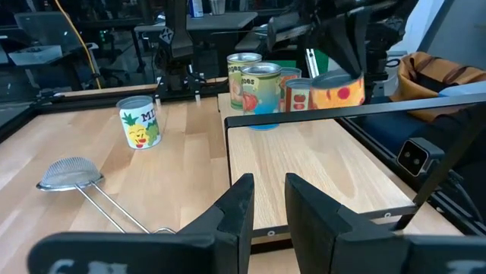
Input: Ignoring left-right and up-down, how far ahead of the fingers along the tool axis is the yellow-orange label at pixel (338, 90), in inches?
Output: Approx. 7.5 inches.
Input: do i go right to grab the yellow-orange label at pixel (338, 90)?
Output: yes
